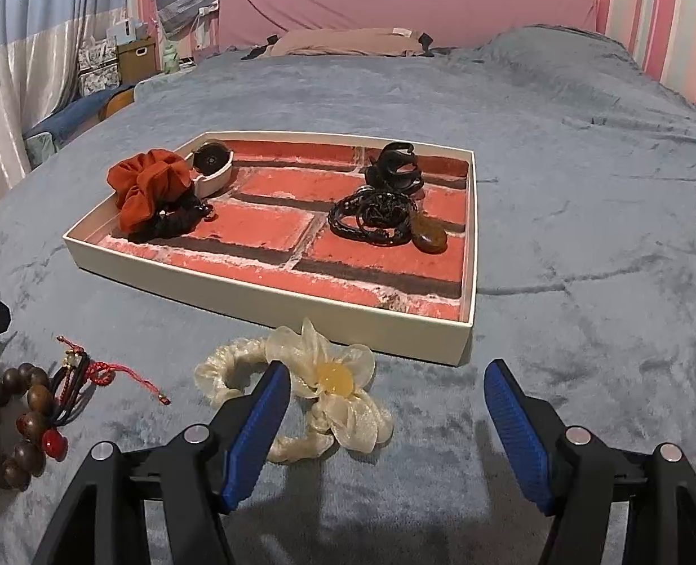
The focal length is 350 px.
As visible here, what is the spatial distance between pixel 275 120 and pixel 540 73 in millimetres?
823

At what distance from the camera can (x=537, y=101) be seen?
681mm

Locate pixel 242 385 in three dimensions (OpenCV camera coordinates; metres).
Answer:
(-0.056, 0.054, 0.172)

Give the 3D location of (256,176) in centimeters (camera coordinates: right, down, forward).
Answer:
(-10.1, -11.4, 35.8)

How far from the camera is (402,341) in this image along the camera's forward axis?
0.18m

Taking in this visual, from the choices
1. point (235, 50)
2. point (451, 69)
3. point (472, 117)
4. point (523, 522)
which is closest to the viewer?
point (523, 522)

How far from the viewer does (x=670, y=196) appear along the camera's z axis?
0.956 feet

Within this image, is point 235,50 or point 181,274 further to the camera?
point 235,50

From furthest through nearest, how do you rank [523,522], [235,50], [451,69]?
[235,50] > [451,69] > [523,522]

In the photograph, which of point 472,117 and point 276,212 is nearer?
point 276,212

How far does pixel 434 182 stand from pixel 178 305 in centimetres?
26.4

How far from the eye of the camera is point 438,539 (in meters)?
0.12

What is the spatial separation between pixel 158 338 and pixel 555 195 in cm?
39.6

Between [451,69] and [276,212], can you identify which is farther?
[451,69]

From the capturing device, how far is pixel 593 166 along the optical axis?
1.275 feet

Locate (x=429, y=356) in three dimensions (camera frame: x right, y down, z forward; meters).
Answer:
(0.043, 0.040, 0.179)

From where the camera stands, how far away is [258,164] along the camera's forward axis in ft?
1.25

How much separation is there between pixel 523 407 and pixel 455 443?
78 millimetres

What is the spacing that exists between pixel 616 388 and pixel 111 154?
71.2cm

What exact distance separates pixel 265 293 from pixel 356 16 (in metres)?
1.73

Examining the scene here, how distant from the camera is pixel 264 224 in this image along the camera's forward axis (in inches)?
11.27

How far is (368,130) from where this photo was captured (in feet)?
1.49

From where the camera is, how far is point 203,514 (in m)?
0.05
